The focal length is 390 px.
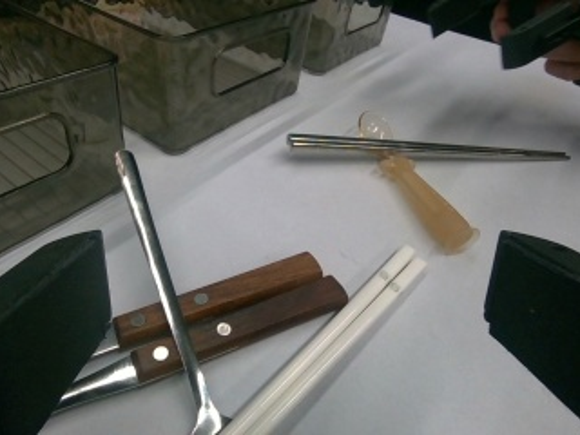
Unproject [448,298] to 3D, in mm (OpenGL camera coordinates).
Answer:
(80, -41, -205)

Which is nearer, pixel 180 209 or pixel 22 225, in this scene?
pixel 22 225

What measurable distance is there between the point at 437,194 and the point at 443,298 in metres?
0.072

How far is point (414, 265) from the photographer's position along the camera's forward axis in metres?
0.213

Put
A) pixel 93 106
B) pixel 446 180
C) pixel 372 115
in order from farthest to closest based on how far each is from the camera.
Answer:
pixel 372 115
pixel 446 180
pixel 93 106

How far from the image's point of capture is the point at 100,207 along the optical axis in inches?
8.21

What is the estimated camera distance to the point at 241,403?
147 mm

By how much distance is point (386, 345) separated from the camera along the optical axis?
17.8cm

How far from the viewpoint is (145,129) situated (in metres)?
0.252

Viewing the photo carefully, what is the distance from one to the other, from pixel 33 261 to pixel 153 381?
0.094 metres

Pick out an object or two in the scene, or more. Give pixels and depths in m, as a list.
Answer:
- metal spoon [158, 272]: 0.164 m

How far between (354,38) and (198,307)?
13.48 inches

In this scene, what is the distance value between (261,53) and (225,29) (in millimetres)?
59

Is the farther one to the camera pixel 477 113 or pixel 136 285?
pixel 477 113

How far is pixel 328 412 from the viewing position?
0.495ft

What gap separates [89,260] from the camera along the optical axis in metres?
0.078

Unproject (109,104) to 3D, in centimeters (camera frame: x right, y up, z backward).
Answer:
(-8.8, 5.5, -18.4)

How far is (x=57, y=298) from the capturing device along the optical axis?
0.067 meters
